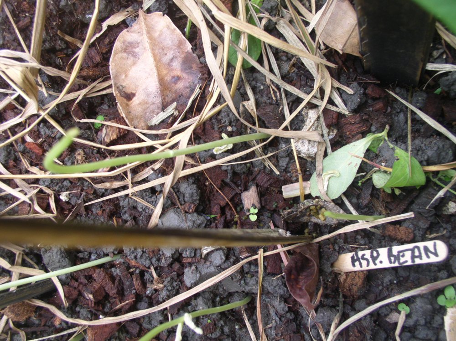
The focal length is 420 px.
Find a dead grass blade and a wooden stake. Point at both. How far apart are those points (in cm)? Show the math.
Dead grass blade: at (265, 36), depth ≈ 23.9 cm
Wooden stake: at (392, 256), depth ≈ 24.2 cm
Offset across the image ≈ 14.6 cm
Depth offset = 24.2 - 23.9 = 0.3 cm
Straight-line distance = √(offset across the image² + depth offset²) = √(14.6² + 0.3²) = 14.6 cm
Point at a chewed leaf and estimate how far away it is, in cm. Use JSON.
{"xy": [152, 69], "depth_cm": 26.9}
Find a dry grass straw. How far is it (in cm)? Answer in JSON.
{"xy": [209, 281], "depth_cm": 26.1}
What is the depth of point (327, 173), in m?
0.25
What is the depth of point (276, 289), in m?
0.26
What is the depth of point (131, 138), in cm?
27.5
